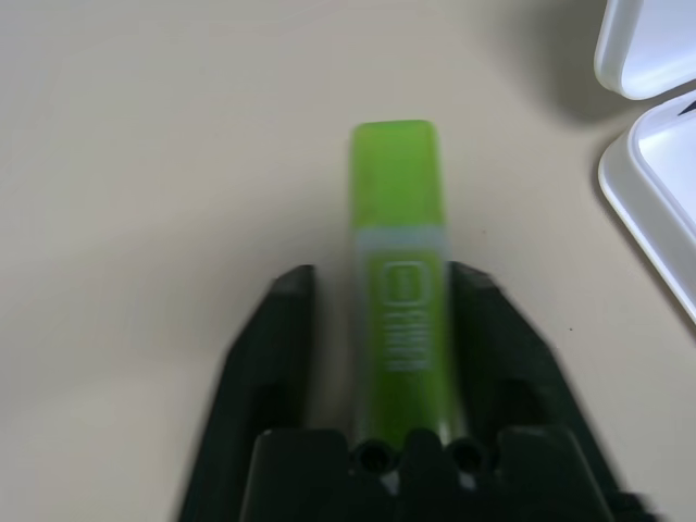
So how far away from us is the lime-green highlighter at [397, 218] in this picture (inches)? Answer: It's 4.6in away.
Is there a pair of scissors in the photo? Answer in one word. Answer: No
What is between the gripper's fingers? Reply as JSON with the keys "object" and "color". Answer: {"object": "slim stick-shaped item with a pale band, possibly a highlighter", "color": "green"}
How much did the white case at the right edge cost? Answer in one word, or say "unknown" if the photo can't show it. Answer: Unknown
